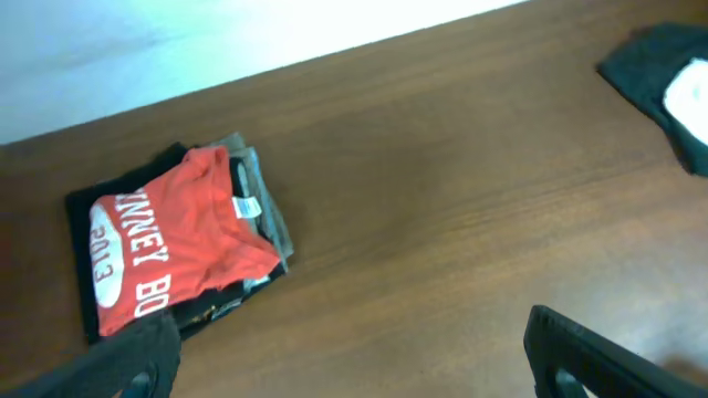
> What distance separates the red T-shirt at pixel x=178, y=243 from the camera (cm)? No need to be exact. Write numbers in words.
Forty-eight centimetres.
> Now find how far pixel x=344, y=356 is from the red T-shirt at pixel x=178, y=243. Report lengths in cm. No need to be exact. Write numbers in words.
Twenty-seven centimetres.
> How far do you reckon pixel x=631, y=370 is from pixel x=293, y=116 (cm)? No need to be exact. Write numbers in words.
Sixty-four centimetres.
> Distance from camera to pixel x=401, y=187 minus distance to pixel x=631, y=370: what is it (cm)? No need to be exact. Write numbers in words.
Fifty-two centimetres.
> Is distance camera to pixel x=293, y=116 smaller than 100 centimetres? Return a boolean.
True
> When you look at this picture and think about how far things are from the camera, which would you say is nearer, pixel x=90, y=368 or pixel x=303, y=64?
Pixel x=90, y=368.
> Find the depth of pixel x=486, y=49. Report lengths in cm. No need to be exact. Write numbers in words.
Sixty-nine centimetres.
